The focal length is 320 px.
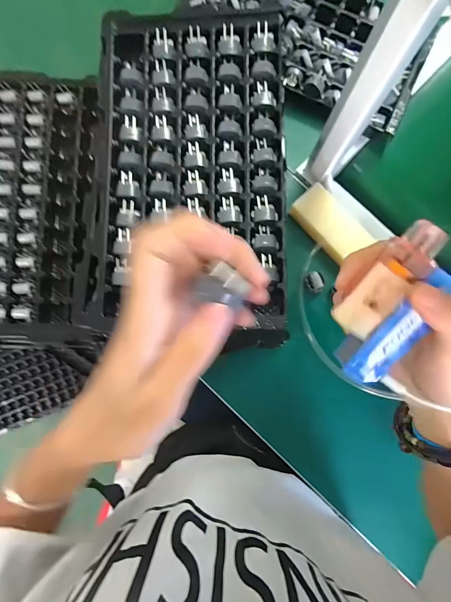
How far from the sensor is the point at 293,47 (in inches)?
18.14

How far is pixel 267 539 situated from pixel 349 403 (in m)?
0.206

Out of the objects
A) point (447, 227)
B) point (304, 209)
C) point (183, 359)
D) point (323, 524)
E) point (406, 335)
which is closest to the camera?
point (183, 359)

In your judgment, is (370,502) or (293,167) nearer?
(370,502)

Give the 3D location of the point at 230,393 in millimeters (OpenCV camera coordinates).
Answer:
(7, 131, 444)

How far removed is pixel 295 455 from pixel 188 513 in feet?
0.718

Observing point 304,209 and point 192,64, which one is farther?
point 304,209

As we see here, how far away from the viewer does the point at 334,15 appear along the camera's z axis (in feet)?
1.578

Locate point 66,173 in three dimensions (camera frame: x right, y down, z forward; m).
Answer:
(-0.208, -0.166, 0.428)

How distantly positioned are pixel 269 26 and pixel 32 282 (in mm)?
404

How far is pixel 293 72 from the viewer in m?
0.456

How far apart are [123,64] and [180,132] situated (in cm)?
10.2

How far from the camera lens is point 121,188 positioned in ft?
1.162

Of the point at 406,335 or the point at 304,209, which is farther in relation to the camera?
the point at 304,209

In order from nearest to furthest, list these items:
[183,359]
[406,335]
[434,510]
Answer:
[183,359], [406,335], [434,510]

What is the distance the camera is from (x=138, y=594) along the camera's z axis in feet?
0.599

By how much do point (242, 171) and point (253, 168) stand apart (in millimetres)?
12

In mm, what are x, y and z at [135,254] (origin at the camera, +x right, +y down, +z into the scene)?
(-37, -19, 131)

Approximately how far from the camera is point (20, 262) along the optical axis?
1.351 feet

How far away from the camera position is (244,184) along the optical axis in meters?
0.344

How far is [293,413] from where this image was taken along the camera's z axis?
1.428 feet

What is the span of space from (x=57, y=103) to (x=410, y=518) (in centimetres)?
67.0

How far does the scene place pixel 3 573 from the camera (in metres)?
0.207
